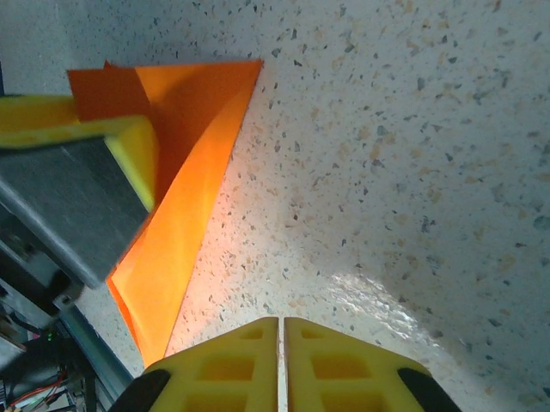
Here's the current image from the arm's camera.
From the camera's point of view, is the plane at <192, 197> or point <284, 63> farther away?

The plane at <192, 197>

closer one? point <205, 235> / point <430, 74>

Point <430, 74>

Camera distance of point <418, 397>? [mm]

About 54 mm

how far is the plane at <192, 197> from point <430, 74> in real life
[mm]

About 115 mm

